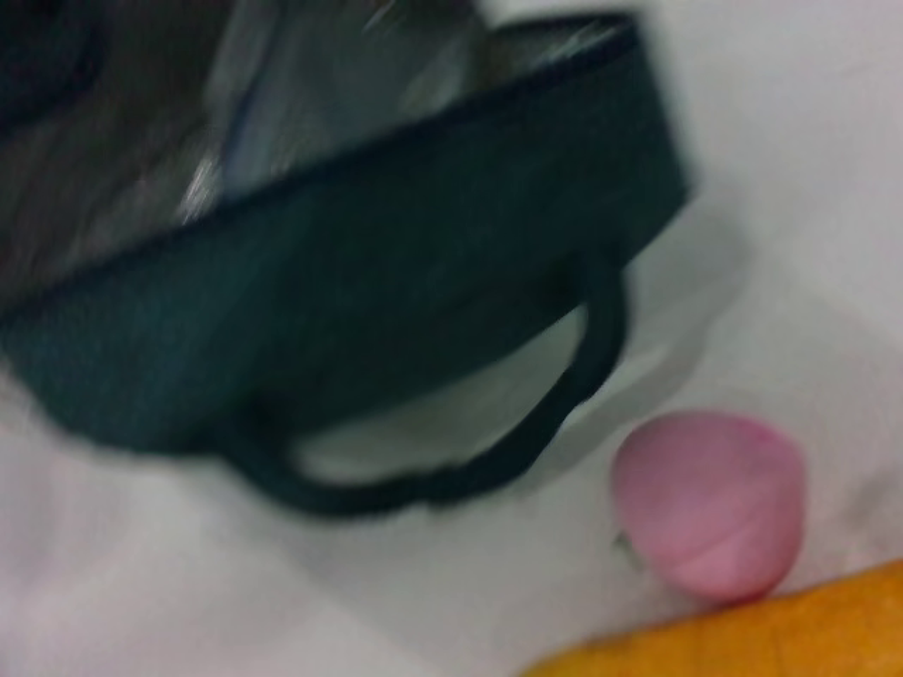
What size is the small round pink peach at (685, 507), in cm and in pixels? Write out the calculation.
Real span: about 6.3 cm
Edges: (615, 507), (804, 507)
Apparent span = 804 - 615 = 189 px
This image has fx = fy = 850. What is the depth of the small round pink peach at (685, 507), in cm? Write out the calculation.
Distance from the camera = focal length * real span / apparent span = 850 * 6.3 / 189 = 28.3 cm
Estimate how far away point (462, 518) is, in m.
0.342
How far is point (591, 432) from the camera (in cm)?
34.6
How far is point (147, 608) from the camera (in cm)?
35.1
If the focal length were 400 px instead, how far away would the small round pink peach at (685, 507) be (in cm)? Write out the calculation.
Distance from the camera = focal length * real span / apparent span = 400 * 6.3 / 189 = 13.3 cm
